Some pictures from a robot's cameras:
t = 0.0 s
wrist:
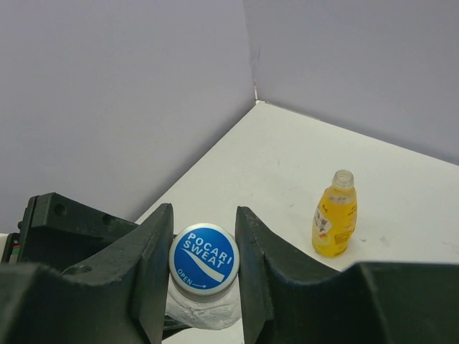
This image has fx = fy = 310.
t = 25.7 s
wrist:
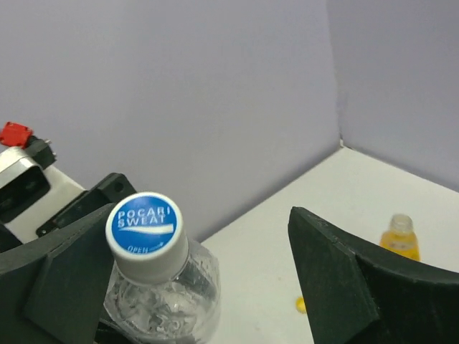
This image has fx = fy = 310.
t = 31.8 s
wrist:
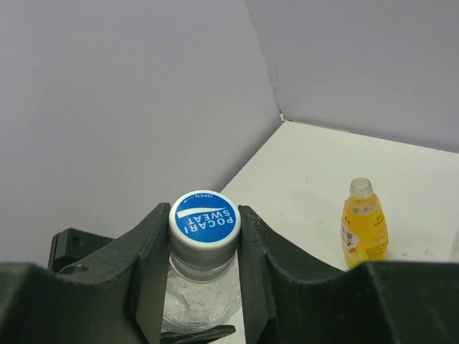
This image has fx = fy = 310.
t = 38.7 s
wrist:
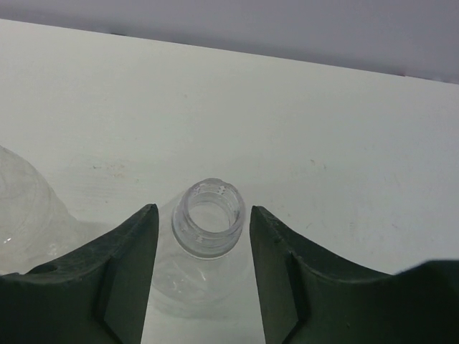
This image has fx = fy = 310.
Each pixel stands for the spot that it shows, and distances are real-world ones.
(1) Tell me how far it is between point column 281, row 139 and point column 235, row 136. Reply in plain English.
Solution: Roughly 5.8 centimetres.
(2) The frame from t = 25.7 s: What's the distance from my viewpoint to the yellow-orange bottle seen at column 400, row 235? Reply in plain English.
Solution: It's about 48.1 centimetres away.
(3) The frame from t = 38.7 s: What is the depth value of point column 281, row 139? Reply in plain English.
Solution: The depth is 39.9 centimetres.
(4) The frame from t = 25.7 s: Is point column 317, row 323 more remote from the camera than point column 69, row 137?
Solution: no
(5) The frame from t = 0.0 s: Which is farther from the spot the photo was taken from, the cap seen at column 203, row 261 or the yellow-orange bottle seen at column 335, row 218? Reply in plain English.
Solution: The yellow-orange bottle is further.
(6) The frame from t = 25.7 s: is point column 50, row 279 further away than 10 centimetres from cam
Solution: no
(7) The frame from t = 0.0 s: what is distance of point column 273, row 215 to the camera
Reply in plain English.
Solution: 70.4 centimetres, roughly.
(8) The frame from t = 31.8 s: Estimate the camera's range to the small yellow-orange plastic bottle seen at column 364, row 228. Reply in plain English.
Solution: I'd estimate 48.4 centimetres.
